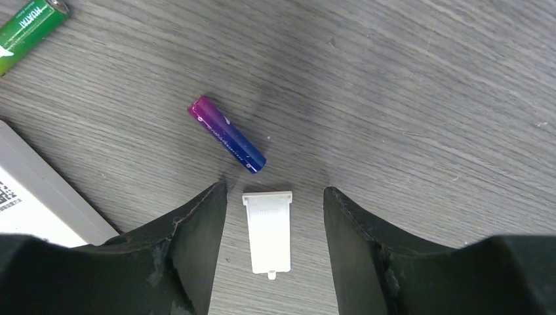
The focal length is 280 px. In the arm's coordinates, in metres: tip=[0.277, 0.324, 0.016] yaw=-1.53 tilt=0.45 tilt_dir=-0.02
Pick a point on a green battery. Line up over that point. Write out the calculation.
Green battery: pixel (31, 23)
Where the gripper would land: (273, 186)
Offset right in the image ≈ -0.089 m
Offset up in the image ≈ 0.079 m
Image right, in the arm's axes = (cos(yaw), sin(yaw)) = (cos(-1.53), sin(-1.53)) = (0.041, -0.999)
Image up, in the arm's axes = (-sin(yaw), cos(yaw)) = (0.999, 0.041)
Move = offset right × image right + offset up × image up = -0.089 × (0.041, -0.999) + 0.079 × (0.999, 0.041) = (0.075, 0.092) m
Target = tip + move = (0.277, 0.324) + (0.075, 0.092) = (0.352, 0.416) m
Length of the move = √(0.075² + 0.092²) = 0.119 m
Already lined up (within 0.02 m)? 0.119 ≥ 0.02, so no
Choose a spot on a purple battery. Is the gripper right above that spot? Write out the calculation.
Purple battery: pixel (213, 121)
Where the gripper would land: (273, 186)
Offset right in the image ≈ -0.026 m
Offset up in the image ≈ 0.041 m
Image right, in the arm's axes = (cos(yaw), sin(yaw)) = (cos(-1.53), sin(-1.53)) = (0.041, -0.999)
Image up, in the arm's axes = (-sin(yaw), cos(yaw)) = (0.999, 0.041)
Move = offset right × image right + offset up × image up = -0.026 × (0.041, -0.999) + 0.041 × (0.999, 0.041) = (0.040, 0.028) m
Target = tip + move = (0.277, 0.324) + (0.040, 0.028) = (0.317, 0.352) m
Length of the move = √(0.040² + 0.028²) = 0.049 m
Lined up (within 0.02 m)? 0.049 ≥ 0.02, so no
